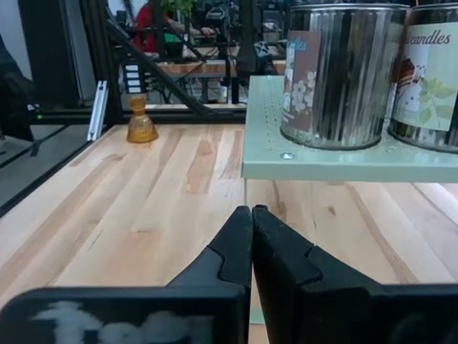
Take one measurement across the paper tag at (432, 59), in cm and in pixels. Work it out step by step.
Real size ≈ 6.4 cm
Edges: (418, 126), (440, 23)
Size in pixels = √((440 - 418)² + (126 - 23)²) = 105 px
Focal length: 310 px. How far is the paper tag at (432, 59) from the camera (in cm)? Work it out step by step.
Distance = focal length · real size / size in pixels = 310 · 6.4 / 105 = 18.9 cm
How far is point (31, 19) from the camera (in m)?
2.362
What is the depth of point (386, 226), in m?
0.383
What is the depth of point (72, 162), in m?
0.572
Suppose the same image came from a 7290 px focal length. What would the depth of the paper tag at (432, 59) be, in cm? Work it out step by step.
Distance = focal length · real size / size in pixels = 7290 · 6.4 / 105 = 444.3 cm
